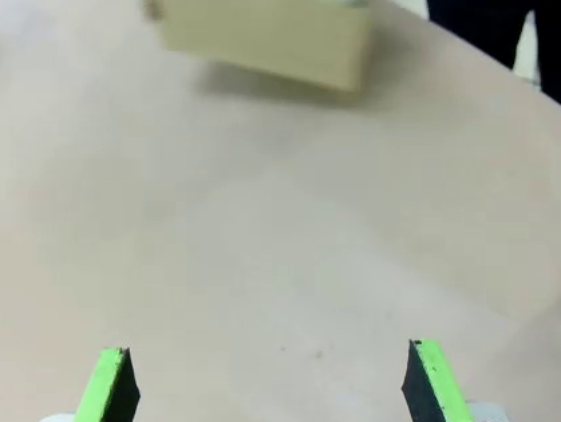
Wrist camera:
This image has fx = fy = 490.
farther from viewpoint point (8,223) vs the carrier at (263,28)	point (8,223)
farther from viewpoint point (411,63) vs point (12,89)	point (12,89)
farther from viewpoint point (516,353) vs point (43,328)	point (43,328)
